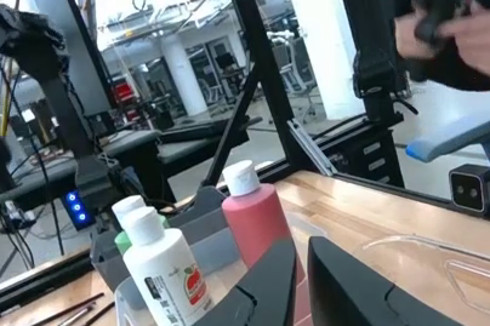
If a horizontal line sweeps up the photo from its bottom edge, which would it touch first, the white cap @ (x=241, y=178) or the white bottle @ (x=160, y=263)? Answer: the white bottle
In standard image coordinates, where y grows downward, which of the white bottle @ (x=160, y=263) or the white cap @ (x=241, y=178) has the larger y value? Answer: the white bottle
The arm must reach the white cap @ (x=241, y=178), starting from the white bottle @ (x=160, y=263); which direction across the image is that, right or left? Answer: right
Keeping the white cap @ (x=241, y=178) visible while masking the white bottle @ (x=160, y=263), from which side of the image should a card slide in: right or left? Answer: left
